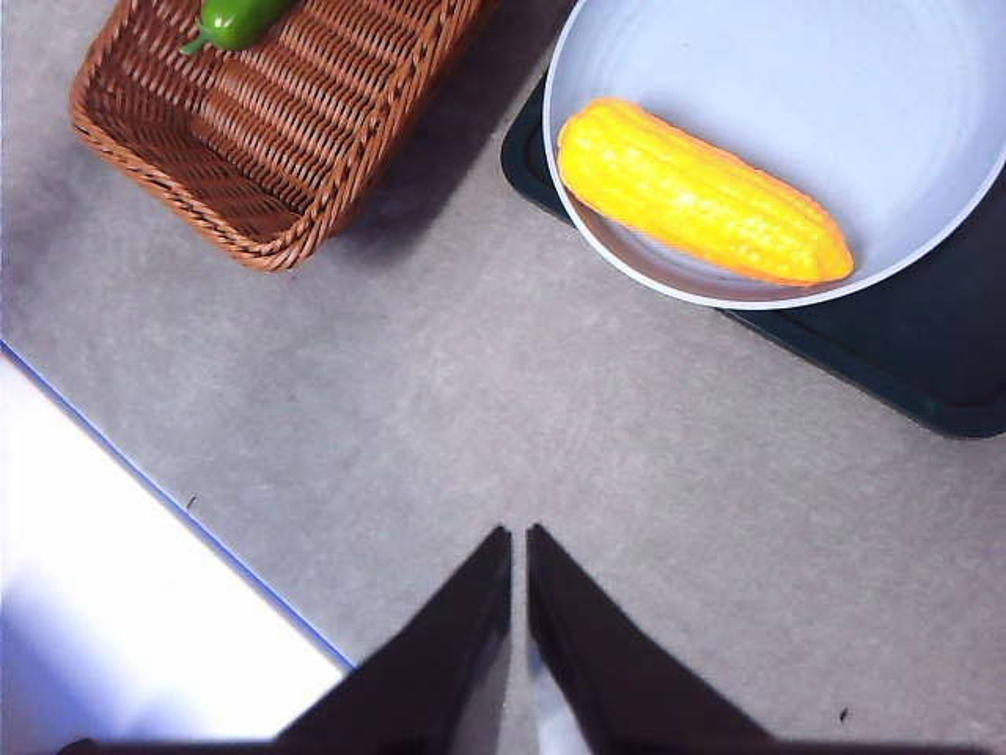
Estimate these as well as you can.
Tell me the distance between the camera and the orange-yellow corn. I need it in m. 0.306
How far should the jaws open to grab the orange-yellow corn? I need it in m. 0.045
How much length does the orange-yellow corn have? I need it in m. 0.138
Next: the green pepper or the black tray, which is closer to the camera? black tray
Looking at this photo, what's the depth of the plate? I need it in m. 0.318
